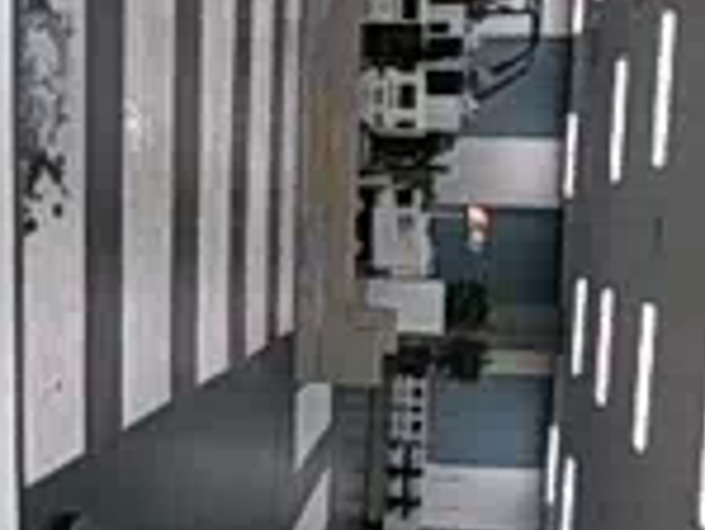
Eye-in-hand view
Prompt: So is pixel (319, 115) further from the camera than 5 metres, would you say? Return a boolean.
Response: true

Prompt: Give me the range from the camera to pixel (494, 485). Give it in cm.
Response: 1447.4 centimetres.

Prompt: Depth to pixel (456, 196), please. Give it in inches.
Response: Around 556.0 inches.

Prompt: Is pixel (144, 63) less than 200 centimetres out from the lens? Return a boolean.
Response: false

